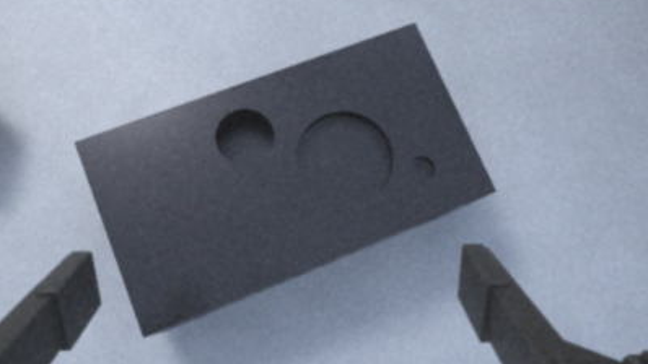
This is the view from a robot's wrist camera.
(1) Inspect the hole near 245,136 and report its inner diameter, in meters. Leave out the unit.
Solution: 0.03
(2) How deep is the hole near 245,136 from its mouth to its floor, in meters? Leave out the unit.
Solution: 0.02
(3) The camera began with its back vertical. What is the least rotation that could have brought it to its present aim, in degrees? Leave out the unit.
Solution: 76
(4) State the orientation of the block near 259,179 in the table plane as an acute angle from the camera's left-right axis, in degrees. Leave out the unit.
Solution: 23
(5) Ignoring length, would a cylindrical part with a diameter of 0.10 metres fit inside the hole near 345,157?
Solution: no
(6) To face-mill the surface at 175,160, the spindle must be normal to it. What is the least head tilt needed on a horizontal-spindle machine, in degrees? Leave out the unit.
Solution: 90
